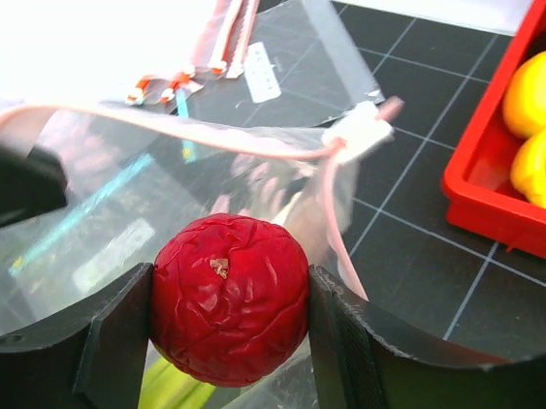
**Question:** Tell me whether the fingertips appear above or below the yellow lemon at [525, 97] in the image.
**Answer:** below

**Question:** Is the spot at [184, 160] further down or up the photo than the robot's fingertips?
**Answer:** up

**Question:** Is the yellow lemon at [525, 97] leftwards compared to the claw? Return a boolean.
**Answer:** false

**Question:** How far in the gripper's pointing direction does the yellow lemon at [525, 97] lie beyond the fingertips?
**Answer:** approximately 9.6 inches

